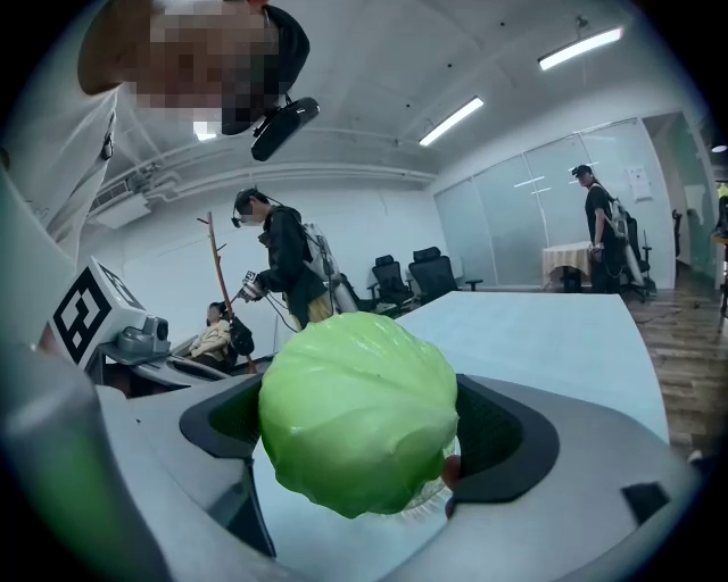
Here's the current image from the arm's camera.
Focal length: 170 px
the spot at pixel (404, 156) distance to camera: 3.0 m
the spot at pixel (256, 308) range from camera: 2.2 m
deeper of the spot at pixel (419, 205) and the cabbage @ (357, 410): the spot at pixel (419, 205)
depth to the spot at pixel (362, 158): 2.7 m
